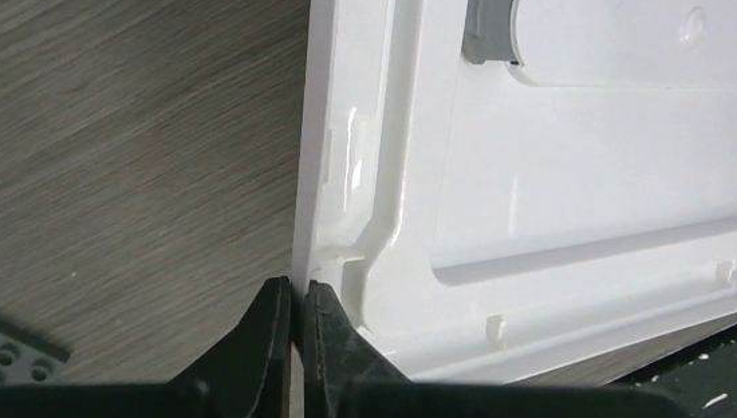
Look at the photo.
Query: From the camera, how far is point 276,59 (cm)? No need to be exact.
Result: 24 centimeters
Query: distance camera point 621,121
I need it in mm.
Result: 204 millimeters
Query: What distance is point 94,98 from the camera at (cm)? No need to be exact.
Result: 23 centimeters
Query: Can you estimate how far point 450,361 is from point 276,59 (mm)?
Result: 137 millimeters
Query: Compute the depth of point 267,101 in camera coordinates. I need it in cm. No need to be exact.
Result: 24 centimeters
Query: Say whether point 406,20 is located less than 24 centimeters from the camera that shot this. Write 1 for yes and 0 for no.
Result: 1
